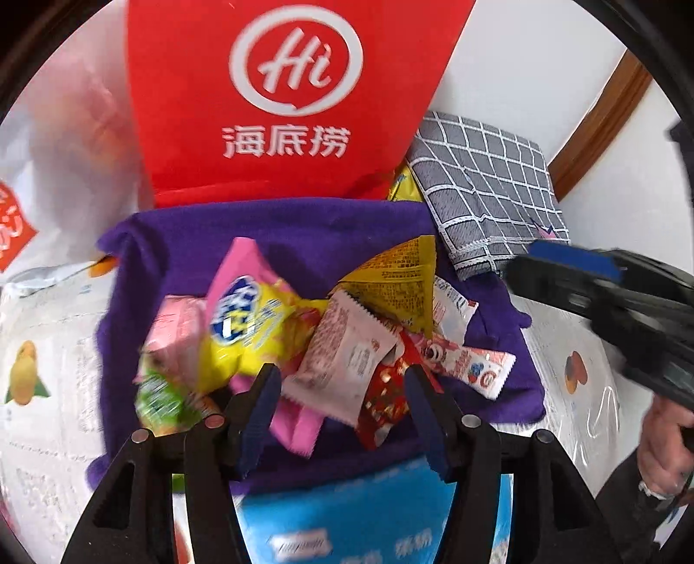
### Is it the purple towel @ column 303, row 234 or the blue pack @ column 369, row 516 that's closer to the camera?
The blue pack

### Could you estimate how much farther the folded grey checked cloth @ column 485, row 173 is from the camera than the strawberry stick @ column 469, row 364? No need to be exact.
111 mm

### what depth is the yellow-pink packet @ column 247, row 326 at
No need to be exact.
128 mm

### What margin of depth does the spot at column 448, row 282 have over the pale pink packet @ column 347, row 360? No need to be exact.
90 mm

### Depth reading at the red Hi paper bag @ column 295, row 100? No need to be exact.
141 mm

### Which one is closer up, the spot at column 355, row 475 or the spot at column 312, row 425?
The spot at column 355, row 475

